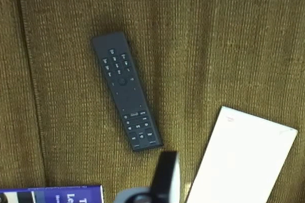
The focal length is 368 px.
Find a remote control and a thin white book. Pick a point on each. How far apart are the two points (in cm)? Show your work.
Remote control: at (126, 91), depth ≈ 51.3 cm
Thin white book: at (241, 167), depth ≈ 58.1 cm
Offset across the image ≈ 20.1 cm
Depth offset = 58.1 − 51.3 = 6.8 cm
Distance = √(offset across the image² + depth offset²) = √(20.1² + 6.8²) = 21.2 cm
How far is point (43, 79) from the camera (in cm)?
52.2
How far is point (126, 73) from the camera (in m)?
0.502
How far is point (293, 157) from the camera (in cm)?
58.6
